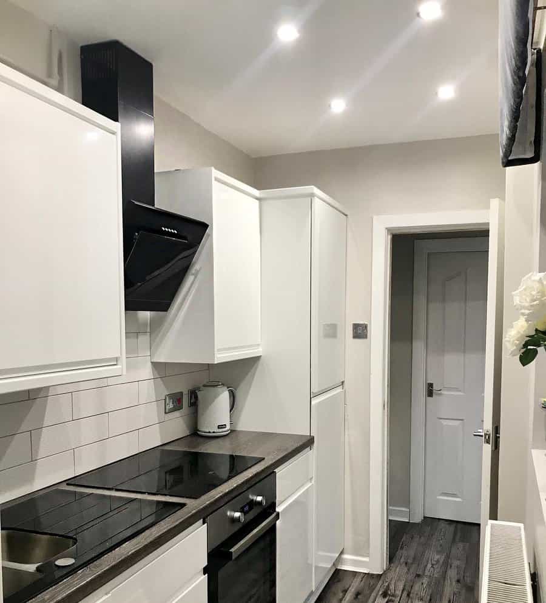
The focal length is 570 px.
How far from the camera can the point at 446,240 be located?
14.1 feet

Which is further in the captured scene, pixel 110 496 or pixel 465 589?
pixel 465 589

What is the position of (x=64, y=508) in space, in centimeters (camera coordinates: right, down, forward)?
(-66, 66, 182)

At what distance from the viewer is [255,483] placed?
7.42ft

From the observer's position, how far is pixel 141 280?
2.13 metres

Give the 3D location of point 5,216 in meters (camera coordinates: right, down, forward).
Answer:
(-0.67, -0.21, 1.43)

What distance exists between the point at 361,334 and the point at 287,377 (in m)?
0.71

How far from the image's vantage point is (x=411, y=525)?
425cm

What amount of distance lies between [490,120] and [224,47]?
153 cm

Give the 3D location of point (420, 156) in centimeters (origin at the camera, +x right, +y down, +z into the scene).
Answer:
(86, -84, 332)

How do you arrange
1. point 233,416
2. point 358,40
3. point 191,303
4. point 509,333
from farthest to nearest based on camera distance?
point 233,416, point 191,303, point 358,40, point 509,333

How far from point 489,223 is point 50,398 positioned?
235 cm

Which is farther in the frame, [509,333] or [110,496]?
[110,496]

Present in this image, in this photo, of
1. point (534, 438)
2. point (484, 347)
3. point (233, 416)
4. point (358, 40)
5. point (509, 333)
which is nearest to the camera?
point (509, 333)

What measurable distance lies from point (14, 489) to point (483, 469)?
6.91 feet

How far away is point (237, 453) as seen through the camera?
100 inches

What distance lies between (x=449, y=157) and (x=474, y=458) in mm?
2272

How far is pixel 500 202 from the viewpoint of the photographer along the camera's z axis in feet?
9.41

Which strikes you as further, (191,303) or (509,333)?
(191,303)

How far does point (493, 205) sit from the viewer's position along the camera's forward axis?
2861 mm

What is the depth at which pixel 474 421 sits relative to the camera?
4.24m

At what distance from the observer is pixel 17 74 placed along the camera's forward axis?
1.48 meters

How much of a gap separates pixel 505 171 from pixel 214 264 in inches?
64.9
